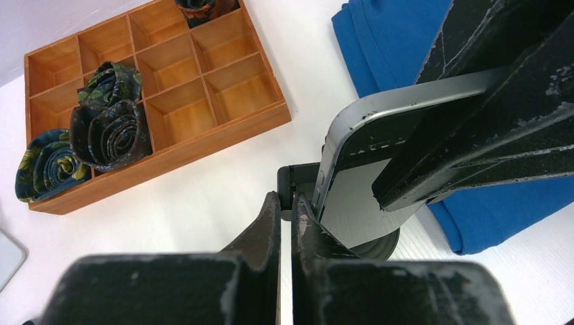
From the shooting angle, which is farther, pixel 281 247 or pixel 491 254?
pixel 491 254

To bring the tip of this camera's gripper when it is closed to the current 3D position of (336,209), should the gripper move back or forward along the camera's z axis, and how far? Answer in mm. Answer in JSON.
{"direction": "back", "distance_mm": 19}

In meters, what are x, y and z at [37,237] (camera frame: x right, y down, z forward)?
(-0.348, 0.102, 0.397)

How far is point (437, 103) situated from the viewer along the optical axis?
77mm

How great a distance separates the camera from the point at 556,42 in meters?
0.063

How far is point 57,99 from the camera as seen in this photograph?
43.2 centimetres

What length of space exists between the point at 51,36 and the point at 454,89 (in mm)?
637

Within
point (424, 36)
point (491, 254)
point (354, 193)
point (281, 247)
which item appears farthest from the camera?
point (424, 36)

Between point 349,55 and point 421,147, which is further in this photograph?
point 349,55

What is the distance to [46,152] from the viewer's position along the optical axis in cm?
37.9

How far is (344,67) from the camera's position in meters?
0.414

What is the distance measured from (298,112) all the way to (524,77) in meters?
0.338

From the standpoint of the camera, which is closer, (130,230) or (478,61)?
(478,61)

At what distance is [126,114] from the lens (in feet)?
1.252

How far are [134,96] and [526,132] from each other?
0.420 metres

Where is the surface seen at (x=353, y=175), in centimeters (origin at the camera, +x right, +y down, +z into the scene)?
(2.3, 0.4, 11.0)

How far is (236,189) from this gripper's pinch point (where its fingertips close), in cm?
24.0

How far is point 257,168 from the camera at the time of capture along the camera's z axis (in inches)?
15.12

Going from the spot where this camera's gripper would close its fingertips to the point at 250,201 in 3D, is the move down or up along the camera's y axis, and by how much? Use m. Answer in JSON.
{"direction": "down", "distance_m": 0.030}

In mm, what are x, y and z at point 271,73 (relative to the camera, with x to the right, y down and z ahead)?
(-26, -114, 370)

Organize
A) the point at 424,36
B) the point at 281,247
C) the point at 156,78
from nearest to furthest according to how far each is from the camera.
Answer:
the point at 281,247 → the point at 424,36 → the point at 156,78

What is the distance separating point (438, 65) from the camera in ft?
0.303

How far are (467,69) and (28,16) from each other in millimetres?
624

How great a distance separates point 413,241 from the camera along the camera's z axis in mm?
328

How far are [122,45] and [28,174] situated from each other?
0.247 m

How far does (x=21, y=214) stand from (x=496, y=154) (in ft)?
1.830

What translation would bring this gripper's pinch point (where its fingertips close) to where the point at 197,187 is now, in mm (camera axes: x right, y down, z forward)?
(-122, 14, 238)
